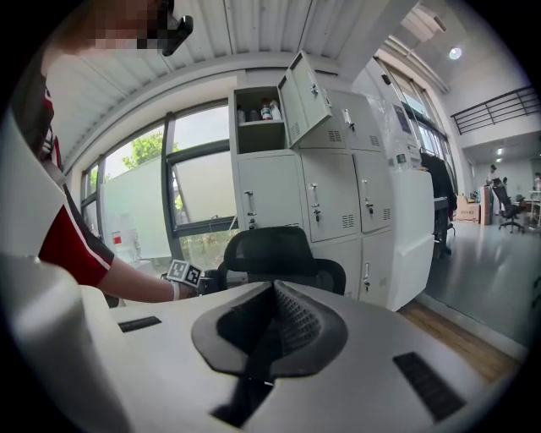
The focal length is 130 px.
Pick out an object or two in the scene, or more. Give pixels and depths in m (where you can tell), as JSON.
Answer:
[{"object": "chair", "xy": [275, 253], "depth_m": 0.442}, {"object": "open door", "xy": [307, 89]}]

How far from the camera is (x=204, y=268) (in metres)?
1.343

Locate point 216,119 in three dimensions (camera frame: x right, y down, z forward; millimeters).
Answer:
(-661, -1196, 1247)

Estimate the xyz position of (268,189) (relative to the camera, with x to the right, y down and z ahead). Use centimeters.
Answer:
(-1.5, -13.1, 55.4)

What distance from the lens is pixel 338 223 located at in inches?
23.00

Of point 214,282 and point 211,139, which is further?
point 211,139

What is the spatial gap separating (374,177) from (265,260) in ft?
2.381

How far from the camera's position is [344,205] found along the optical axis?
0.581m

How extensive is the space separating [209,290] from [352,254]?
0.704 meters

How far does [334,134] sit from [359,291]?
903 mm

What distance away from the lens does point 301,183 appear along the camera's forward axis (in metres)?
0.561

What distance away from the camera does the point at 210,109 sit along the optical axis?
123.2 cm

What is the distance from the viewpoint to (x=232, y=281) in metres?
0.525

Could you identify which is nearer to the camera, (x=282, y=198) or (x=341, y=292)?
(x=341, y=292)

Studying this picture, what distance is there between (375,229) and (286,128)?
0.721 metres

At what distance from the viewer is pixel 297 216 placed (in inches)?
22.39

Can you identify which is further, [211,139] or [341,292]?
[211,139]

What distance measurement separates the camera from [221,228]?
1248 millimetres
